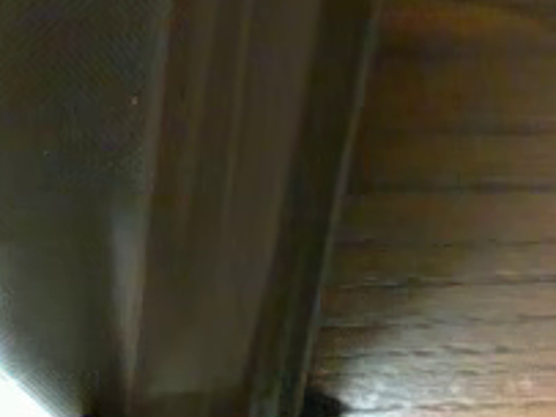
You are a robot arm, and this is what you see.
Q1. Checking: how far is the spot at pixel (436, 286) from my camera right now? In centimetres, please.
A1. 9.1

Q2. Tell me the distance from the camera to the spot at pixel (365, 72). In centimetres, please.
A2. 8.0

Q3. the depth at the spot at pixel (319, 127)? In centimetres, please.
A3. 8.2

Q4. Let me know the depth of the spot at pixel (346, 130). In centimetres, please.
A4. 8.2

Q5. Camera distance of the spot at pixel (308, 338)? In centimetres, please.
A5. 9.2

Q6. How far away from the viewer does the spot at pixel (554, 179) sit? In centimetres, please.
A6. 8.7

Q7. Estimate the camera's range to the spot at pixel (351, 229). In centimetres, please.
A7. 8.7

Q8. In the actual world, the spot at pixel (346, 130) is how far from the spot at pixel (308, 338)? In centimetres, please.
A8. 2.3

